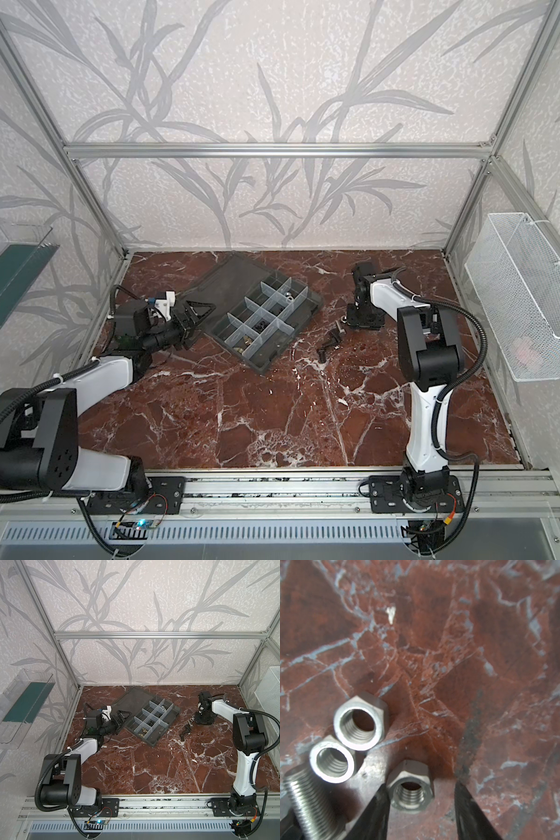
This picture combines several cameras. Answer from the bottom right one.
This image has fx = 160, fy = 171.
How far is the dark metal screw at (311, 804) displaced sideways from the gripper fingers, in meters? left by 0.058 m
